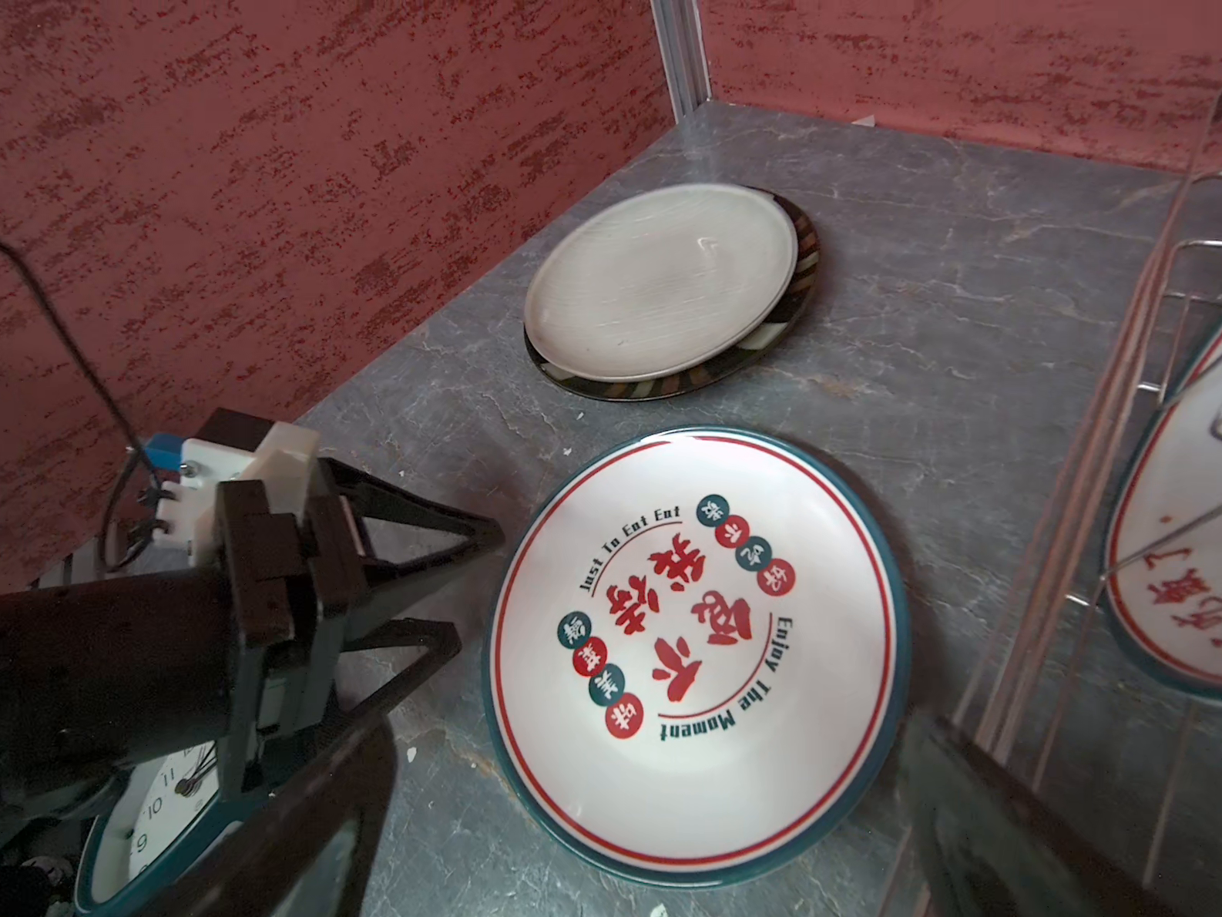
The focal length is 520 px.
### Would a 9 centimeters slot accommodate the plate located at <698, 646> widthwise?
no

### How far is the plate located at <698, 646> from where the picture was taken? Round it.
25 centimeters

